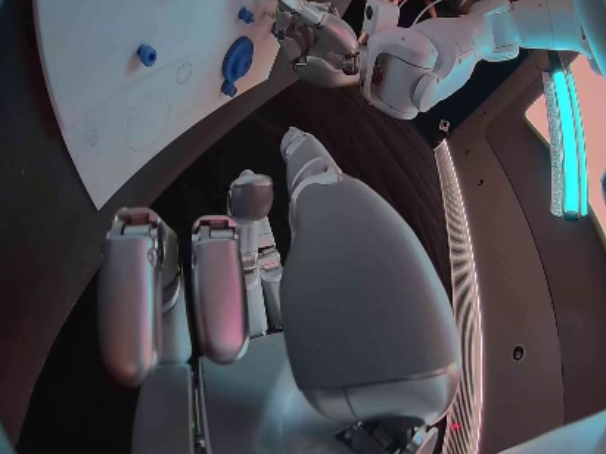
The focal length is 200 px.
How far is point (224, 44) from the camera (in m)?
0.219
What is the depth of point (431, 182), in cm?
169.8
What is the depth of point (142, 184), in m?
0.234
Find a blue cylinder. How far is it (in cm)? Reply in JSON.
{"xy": [146, 53], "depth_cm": 10.8}
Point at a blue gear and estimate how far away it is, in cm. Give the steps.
Pixel: (238, 61)
Edge pixels: (223, 91), (248, 39)
Span in pixels = sqrt((248 - 223)^2 + (91 - 39)^2) = 58 px
Real span: about 7.5 cm
Depth = focal length * real span / span in pixels = 200 * 7.5 / 58 = 25.9 cm
